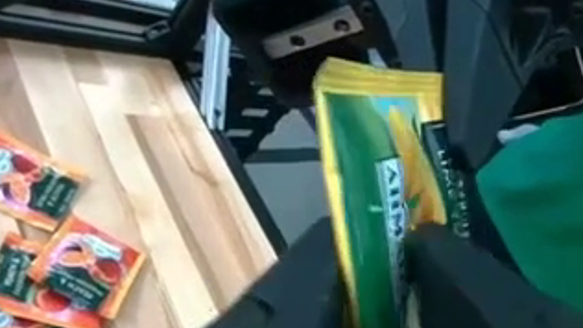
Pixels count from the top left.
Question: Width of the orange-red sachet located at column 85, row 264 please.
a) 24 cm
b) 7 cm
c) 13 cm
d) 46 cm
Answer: b

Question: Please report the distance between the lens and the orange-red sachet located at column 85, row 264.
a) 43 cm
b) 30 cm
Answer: a

